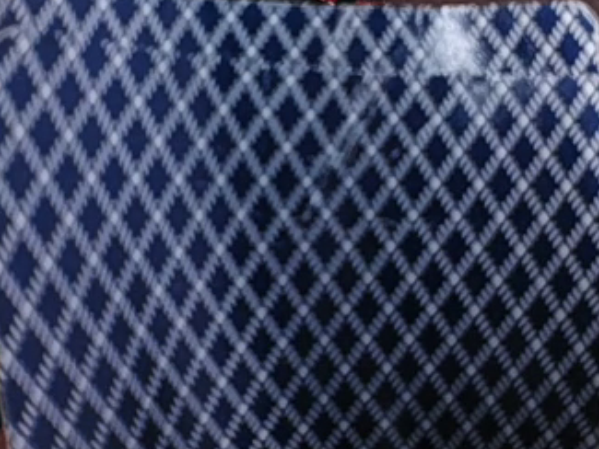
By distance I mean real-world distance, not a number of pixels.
As the crow flies, the point at (247, 302) to the point at (330, 201) is 1.2 cm.
The picture puts the point at (89, 205) at a depth of 5.0 cm.
Measured from the camera, the point at (268, 32) is 5.3 cm away.
The estimated depth of the point at (247, 302) from the camera is 5.7 cm.
Seen from the camera, the point at (131, 6) lies at a depth of 4.9 cm.
Seen from the camera, the point at (330, 201) lies at a depth of 5.7 cm.
The camera is separated from the point at (439, 265) by 5.9 cm.
The camera is separated from the point at (82, 138) by 4.9 cm.
